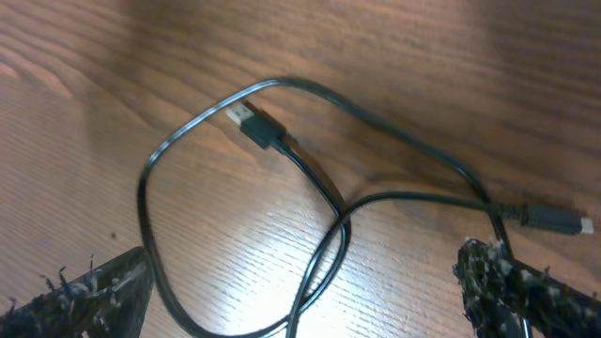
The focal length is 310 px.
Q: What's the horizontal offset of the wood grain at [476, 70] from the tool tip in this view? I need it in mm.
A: right by 91
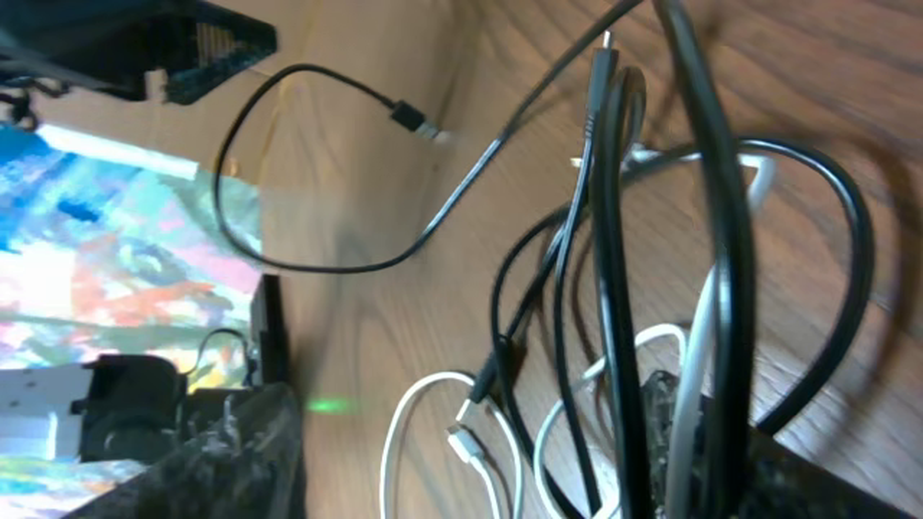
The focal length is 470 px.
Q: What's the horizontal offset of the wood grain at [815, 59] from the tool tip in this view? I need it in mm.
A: right by 105
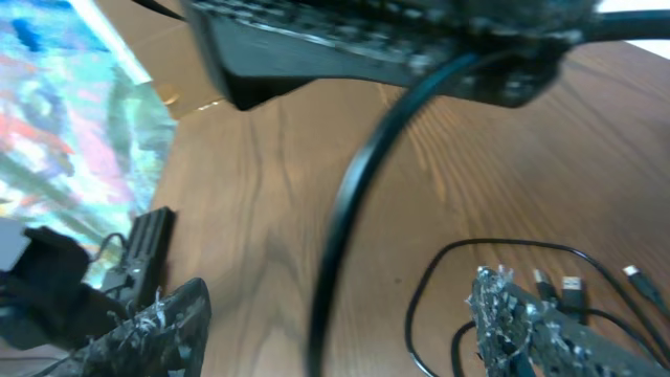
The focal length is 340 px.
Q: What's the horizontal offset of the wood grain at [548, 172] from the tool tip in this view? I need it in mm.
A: right by 242
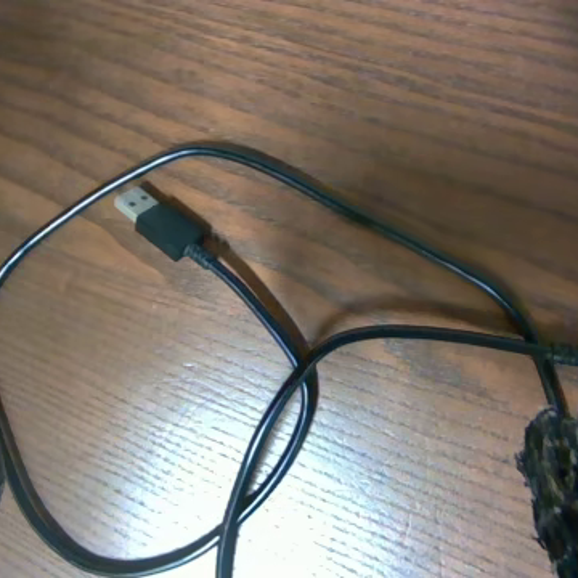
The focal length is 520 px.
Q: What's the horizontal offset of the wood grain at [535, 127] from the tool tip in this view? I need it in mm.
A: right by 90
